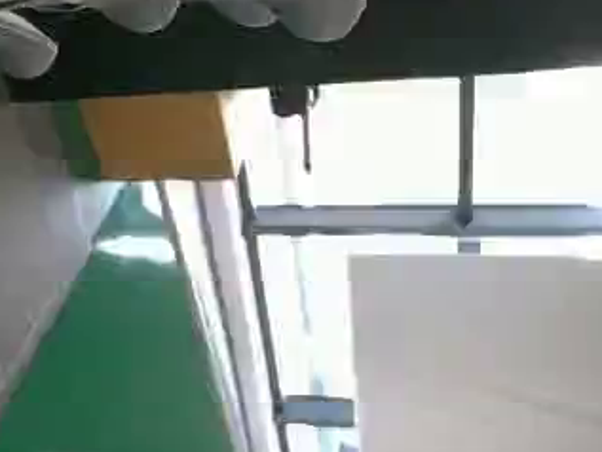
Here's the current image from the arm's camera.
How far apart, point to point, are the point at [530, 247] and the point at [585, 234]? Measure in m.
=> 0.20 meters.
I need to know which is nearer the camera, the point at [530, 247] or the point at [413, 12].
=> The point at [413, 12].
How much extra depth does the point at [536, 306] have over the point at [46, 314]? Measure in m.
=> 3.01 meters.
